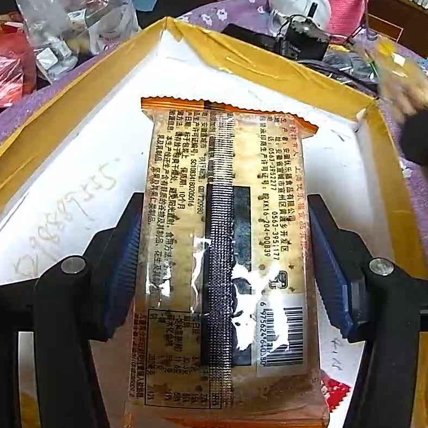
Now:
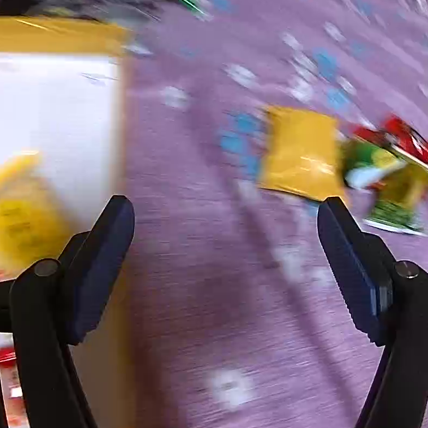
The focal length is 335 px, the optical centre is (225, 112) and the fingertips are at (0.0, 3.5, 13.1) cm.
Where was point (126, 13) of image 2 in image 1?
[357, 88]
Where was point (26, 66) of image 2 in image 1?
[273, 101]
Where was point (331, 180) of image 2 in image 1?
out of view
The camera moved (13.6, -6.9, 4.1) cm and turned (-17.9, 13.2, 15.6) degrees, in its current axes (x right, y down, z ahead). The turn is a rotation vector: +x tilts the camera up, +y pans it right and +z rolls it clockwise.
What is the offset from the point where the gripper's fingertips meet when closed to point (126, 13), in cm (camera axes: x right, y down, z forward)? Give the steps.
Match in image 1: (357, 88)
Lens distortion: too large to triangulate
Depth by eye ≈ 33.2 cm
Right of the camera ≈ -10.4 cm
Down from the camera ≈ -10.4 cm
From the fingertips = (right, down, depth) - fingertips = (-10.4, -10.4, 33.2) - (0.0, 3.5, 13.1) = (-10.4, -13.9, 20.1) cm
Between the fingers? no
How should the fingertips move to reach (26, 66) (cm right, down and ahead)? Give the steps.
Match in image 1: (273, 101)
Lens distortion: too large to triangulate
Depth by eye ≈ 26.0 cm
Right of the camera ≈ -17.8 cm
Down from the camera ≈ -4.2 cm
From the fingertips = (right, down, depth) - fingertips = (-17.8, -4.2, 26.0) - (0.0, 3.5, 13.1) = (-17.8, -7.7, 12.9) cm
Between the fingers? no
